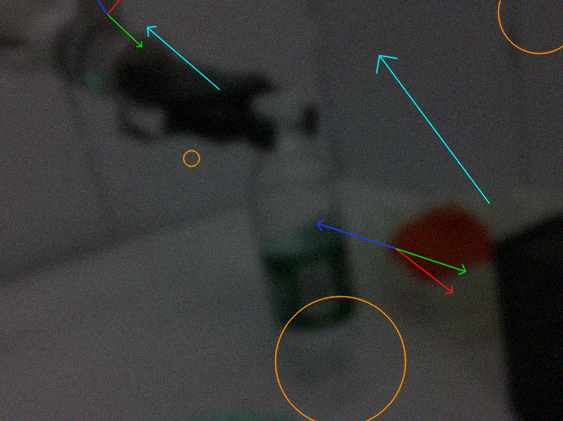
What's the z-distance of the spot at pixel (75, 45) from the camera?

38.7 centimeters.

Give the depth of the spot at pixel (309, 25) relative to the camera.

89.4 centimeters.

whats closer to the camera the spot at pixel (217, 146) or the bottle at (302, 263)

The bottle at (302, 263).

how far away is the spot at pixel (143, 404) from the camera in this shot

40.6 centimeters.

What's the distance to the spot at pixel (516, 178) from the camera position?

63.2 centimeters.

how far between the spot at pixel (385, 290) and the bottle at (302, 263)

19.2 centimeters.

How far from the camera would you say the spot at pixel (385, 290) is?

50.9 centimeters.

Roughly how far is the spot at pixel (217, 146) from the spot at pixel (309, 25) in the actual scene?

25.6 centimeters.

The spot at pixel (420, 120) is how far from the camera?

74.3 centimeters.

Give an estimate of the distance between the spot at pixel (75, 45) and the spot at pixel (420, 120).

49.0 centimeters.

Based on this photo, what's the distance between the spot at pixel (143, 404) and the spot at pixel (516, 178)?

47.8 centimeters.

